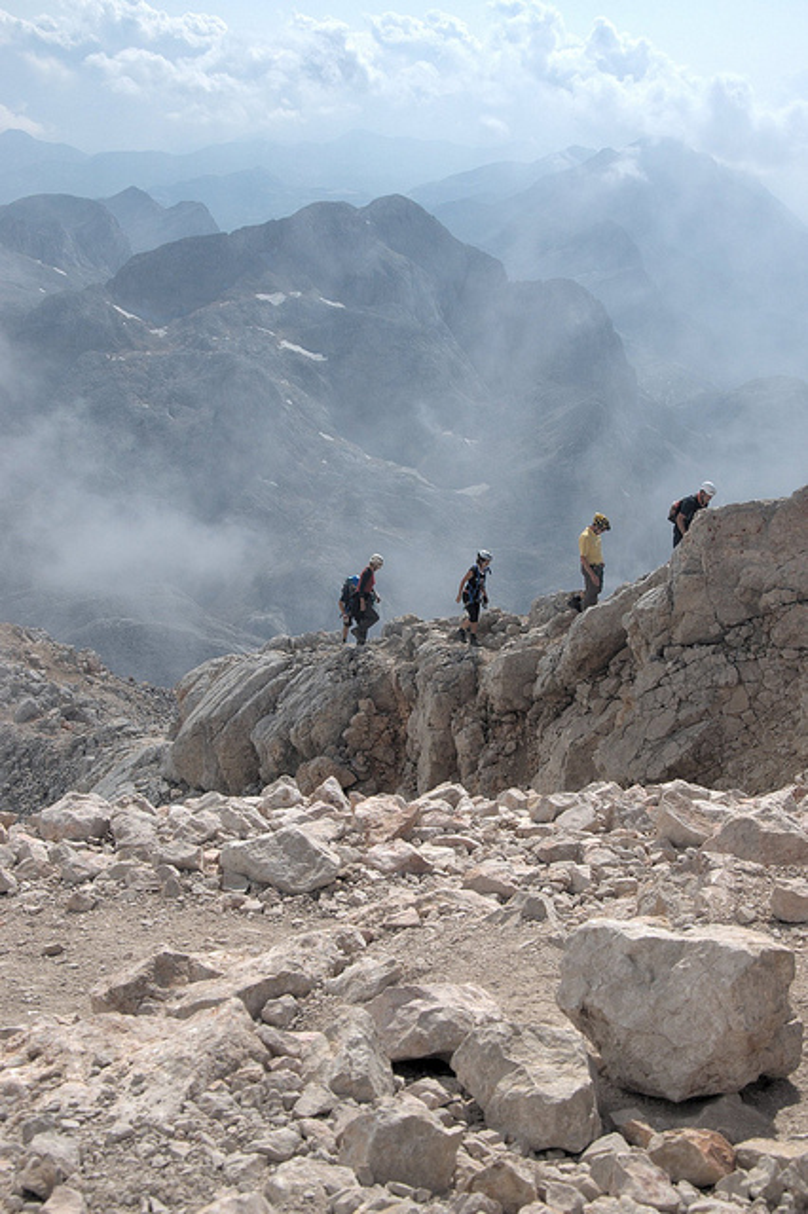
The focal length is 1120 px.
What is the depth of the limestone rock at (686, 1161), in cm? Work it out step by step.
Opposite edges: (648, 1155), (735, 1155)
Real span ≈ 29.6 cm
Span in the image = 735 − 648 = 87 px
Distance from the camera = focal length × real span / span in the image = 1120 × 29.6 / 87 = 381.1 cm
